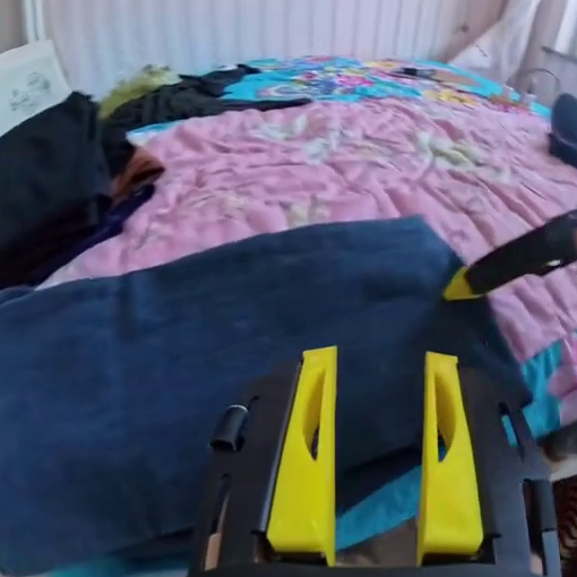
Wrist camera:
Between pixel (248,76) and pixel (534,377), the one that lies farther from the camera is pixel (248,76).
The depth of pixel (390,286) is 319 millimeters.
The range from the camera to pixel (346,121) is 821 millimeters.
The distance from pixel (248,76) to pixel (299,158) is 1218 millimeters.
